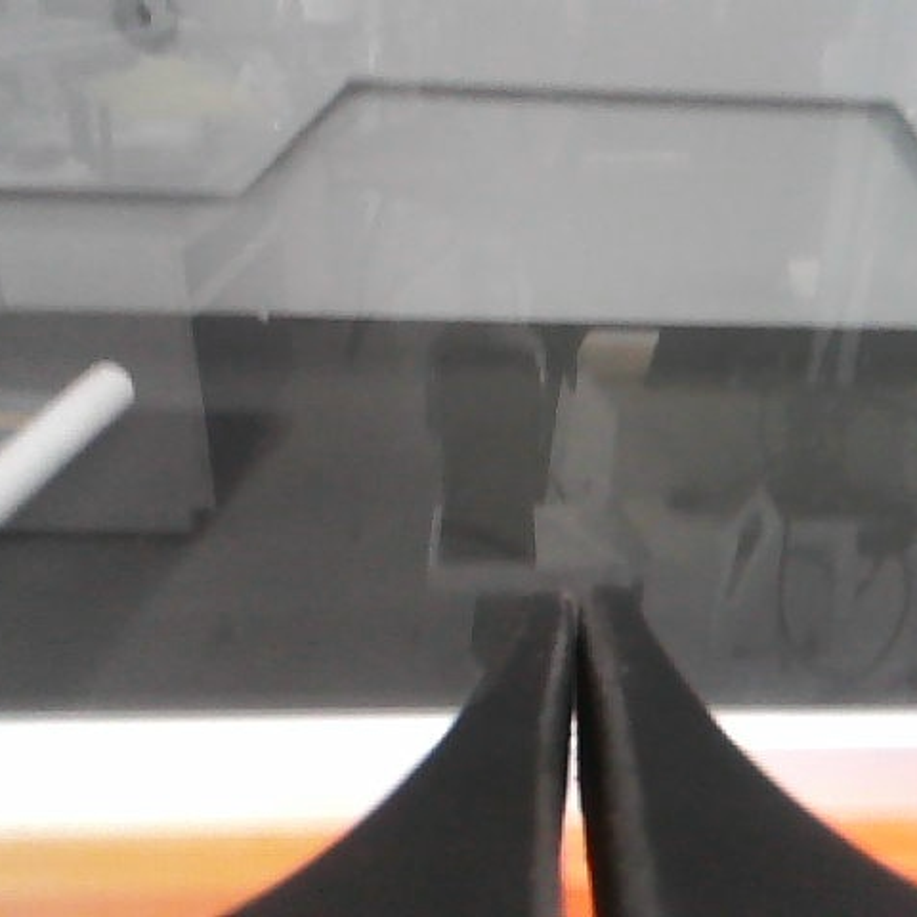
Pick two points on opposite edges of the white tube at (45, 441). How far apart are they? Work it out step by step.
Actual span ~ 3.9 cm
Edges: (26, 420), (67, 465)
Span in the image = sqrt((67 - 26)**2 + (465 - 420)**2) = 61 px
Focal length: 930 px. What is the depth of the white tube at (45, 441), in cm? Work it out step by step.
Depth = focal length * actual span / span in the image = 930 * 3.9 / 61 = 59.5 cm
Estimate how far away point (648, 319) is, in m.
0.968
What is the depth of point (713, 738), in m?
0.082
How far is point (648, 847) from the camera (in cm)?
6.5
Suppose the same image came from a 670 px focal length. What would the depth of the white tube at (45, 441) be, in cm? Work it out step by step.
Depth = focal length * actual span / span in the image = 670 * 3.9 / 61 = 42.8 cm
